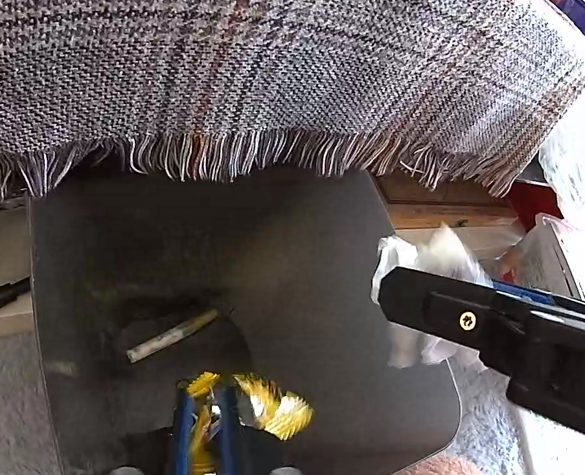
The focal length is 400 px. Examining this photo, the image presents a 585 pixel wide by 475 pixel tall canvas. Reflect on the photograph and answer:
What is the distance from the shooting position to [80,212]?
0.158 m

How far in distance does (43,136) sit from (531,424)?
2.311 ft

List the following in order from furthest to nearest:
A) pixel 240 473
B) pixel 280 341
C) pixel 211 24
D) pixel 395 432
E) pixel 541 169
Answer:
pixel 541 169, pixel 280 341, pixel 395 432, pixel 211 24, pixel 240 473

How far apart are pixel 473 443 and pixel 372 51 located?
500mm

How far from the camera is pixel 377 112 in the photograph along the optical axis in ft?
0.673

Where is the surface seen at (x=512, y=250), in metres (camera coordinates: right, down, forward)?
(0.396, 0.007, 0.636)

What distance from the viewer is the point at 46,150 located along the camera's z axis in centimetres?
14.0

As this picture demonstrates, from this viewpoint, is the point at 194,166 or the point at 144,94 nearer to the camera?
the point at 144,94

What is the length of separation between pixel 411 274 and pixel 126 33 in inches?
4.82

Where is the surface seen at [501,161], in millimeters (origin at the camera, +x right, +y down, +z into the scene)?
(166, -64, 281)

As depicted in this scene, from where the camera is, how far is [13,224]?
0.310m

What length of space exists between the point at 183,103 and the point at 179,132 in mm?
17

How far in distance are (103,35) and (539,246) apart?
0.670 meters

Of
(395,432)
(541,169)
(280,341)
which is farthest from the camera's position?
(541,169)

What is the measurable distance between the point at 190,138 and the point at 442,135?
0.156 m

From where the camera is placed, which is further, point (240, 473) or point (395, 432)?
point (395, 432)

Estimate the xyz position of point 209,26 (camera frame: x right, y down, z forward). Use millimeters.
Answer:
(-25, -77, 127)

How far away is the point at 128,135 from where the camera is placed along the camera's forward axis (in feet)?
0.517

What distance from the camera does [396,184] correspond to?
1.673 ft

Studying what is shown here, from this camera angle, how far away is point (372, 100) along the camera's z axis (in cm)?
19.5

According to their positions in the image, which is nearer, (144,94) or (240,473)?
(240,473)

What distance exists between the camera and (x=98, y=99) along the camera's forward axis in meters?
0.134

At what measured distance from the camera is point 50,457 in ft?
0.840
